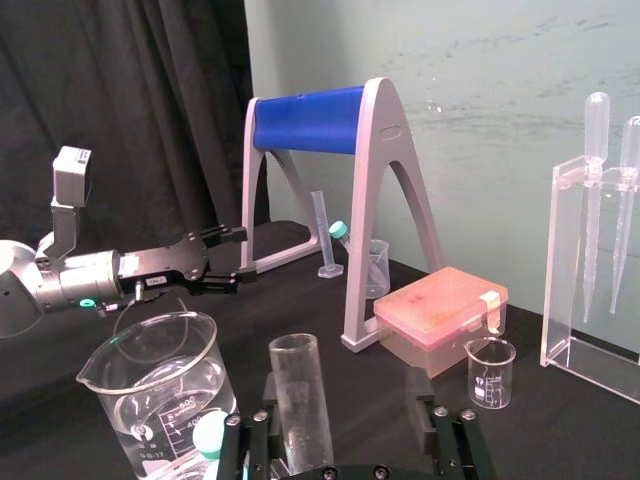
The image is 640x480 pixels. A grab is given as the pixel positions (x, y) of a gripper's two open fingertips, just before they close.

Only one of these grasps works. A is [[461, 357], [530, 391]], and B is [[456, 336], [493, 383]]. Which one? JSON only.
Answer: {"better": "A", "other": "blocked"}

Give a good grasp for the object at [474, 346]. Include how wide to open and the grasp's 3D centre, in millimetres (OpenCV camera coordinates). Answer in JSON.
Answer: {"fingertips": [[453, 373], [528, 382]], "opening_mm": 62, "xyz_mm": [146, 116, 344]}

